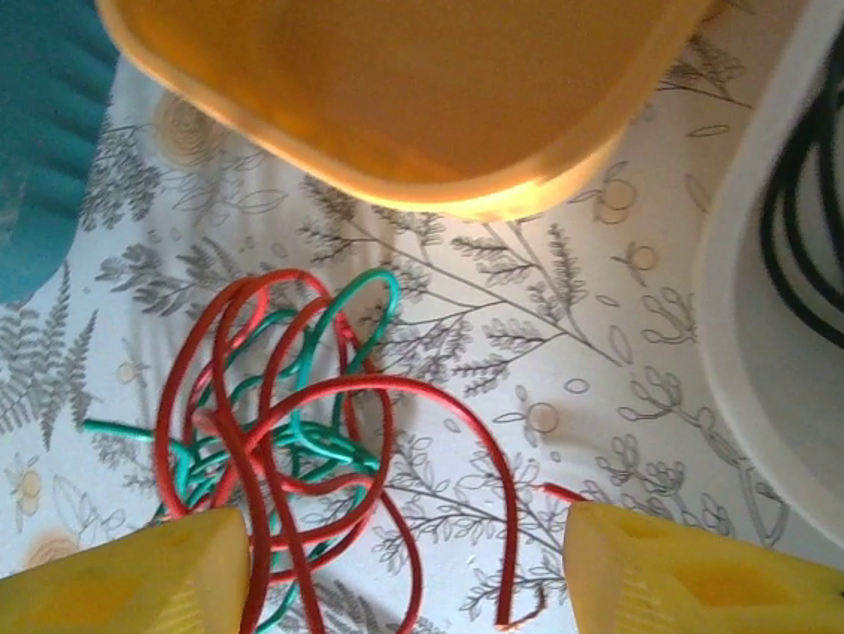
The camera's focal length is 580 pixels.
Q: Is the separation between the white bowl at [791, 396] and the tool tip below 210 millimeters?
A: yes
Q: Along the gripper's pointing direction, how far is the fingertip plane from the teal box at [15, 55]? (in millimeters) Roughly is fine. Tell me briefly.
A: About 147 millimeters.
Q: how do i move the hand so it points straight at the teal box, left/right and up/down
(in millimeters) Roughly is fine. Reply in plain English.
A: 131 millimeters to the left and 68 millimeters up to line up with the teal box.
